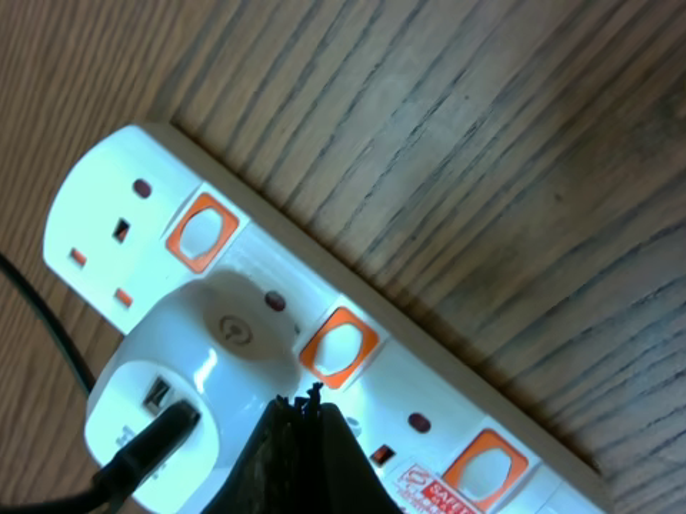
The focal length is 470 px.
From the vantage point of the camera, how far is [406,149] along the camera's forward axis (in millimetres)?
140

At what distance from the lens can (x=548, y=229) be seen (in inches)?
5.34

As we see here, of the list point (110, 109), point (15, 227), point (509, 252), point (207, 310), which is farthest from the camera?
point (15, 227)

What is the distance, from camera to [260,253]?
13.9 centimetres

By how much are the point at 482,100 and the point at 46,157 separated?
6.61 inches

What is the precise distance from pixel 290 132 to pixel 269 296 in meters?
0.053

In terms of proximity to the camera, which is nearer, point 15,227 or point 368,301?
point 368,301

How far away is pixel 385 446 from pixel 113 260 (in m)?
0.108

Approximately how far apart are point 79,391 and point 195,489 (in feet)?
0.425

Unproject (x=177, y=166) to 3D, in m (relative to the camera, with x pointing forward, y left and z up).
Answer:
(0.141, 0.051, 0.028)

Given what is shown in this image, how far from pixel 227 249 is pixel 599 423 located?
127 mm

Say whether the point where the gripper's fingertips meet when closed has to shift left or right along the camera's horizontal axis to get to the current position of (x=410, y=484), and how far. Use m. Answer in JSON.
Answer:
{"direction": "right", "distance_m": 0.027}

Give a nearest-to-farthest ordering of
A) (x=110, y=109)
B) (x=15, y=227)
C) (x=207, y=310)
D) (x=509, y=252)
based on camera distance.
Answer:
(x=207, y=310), (x=509, y=252), (x=110, y=109), (x=15, y=227)

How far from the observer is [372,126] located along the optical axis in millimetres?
141

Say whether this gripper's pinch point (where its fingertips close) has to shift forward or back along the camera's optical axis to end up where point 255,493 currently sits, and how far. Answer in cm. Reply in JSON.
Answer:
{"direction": "back", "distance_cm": 3.7}

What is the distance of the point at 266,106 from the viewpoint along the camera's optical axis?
0.149 meters

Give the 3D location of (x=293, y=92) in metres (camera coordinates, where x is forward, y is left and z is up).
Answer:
(0.145, 0.016, 0.052)

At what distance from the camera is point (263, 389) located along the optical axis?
0.115m

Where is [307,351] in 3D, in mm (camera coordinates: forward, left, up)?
(141, 11, -29)

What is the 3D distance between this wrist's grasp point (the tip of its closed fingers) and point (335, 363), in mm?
45

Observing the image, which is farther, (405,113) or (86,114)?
(86,114)

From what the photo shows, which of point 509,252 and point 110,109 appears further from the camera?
point 110,109

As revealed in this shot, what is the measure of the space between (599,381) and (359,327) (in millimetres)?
74

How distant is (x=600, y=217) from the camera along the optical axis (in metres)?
0.131

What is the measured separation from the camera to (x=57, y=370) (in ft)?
0.714

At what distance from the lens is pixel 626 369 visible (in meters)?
0.141

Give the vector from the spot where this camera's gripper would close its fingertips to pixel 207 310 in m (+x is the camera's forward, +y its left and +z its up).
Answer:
(0.024, 0.029, 0.020)
